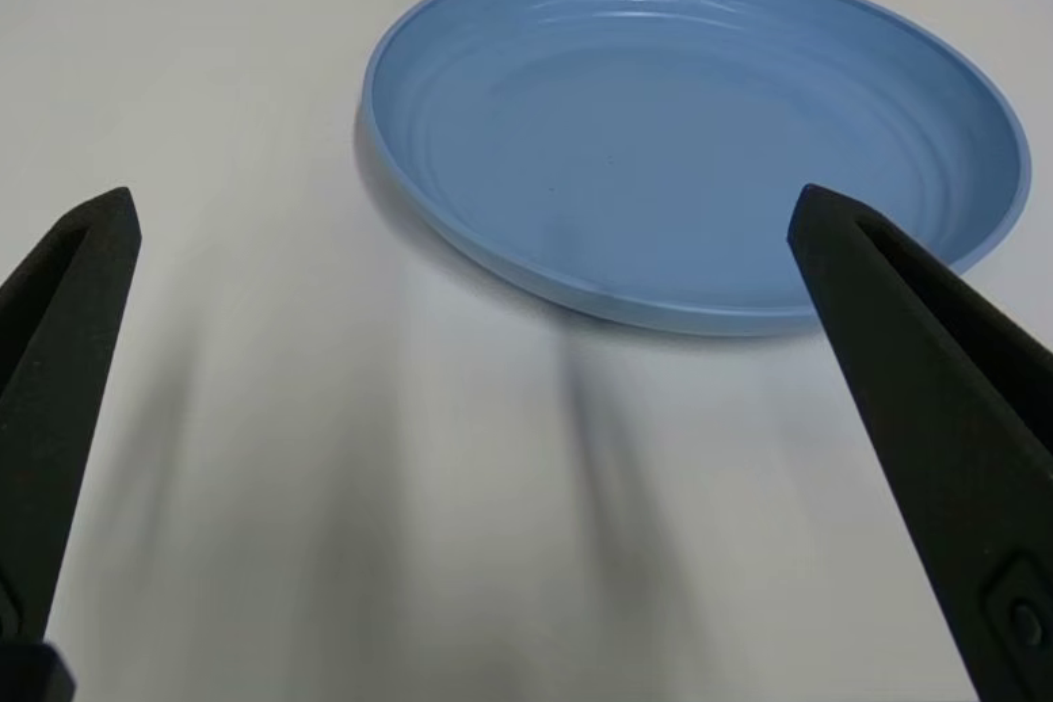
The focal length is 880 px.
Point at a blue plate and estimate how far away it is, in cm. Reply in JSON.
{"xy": [694, 122], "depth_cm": 29.4}
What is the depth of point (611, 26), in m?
0.34
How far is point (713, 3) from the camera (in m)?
0.34
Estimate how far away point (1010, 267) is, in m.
0.24
